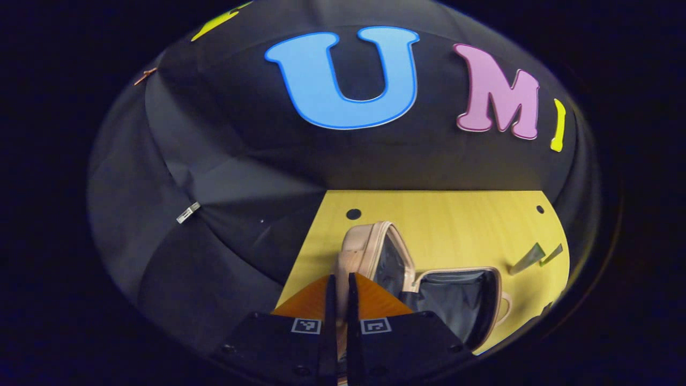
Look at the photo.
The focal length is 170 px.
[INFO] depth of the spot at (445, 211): 19.9 inches
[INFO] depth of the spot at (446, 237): 17.3 inches
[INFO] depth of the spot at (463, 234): 16.8 inches
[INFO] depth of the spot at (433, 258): 16.2 inches
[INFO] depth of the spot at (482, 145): 13.7 inches
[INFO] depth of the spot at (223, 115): 15.0 inches
